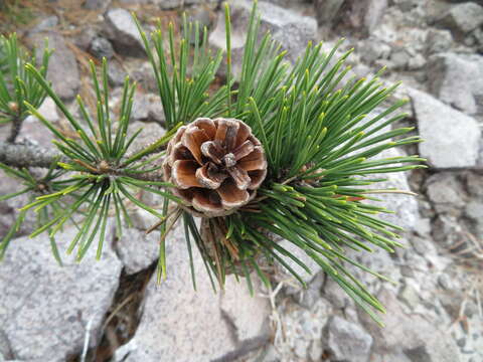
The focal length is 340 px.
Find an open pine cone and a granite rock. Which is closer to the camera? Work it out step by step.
Open pine cone: at (215, 165), depth ≈ 12.8 cm
Granite rock: at (123, 32), depth ≈ 33.8 cm
Compare the depths: 12.8 < 33.8
Closer: open pine cone
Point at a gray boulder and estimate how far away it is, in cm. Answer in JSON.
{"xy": [445, 133], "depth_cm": 30.0}
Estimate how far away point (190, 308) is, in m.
0.244
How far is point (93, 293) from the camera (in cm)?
23.8
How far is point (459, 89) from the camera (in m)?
0.318
